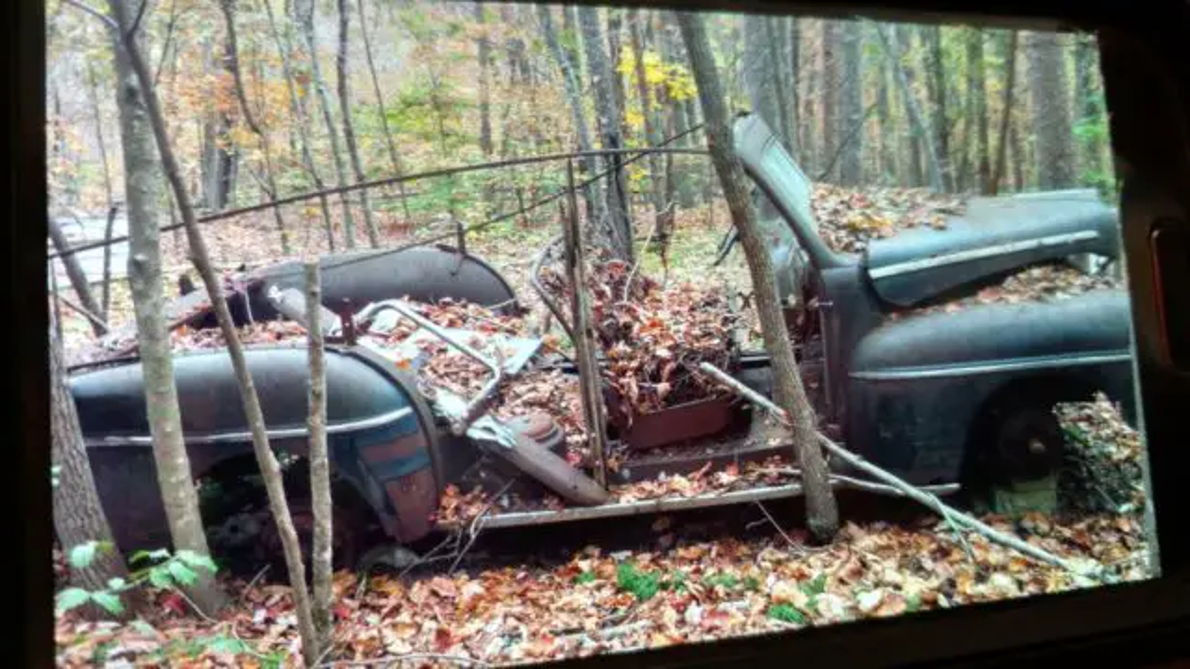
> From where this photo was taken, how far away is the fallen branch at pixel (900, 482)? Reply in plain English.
I'd estimate 3.21 metres.
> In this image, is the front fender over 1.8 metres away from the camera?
Yes
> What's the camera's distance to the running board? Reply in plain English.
About 3.29 metres from the camera.
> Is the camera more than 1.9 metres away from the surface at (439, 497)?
Yes
